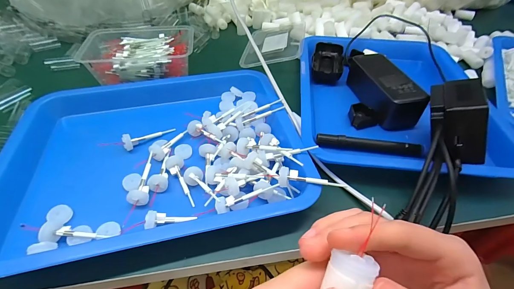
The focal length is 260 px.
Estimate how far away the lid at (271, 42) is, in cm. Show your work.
Opposite edges: (240, 65), (304, 24)
True size ≈ 15.4 cm
Size in pixels = √((304 - 240)² + (65 - 24)²) = 76 px
Depth = focal length × true size / size in pixels = 260 × 15.4 / 76 = 52.7 cm
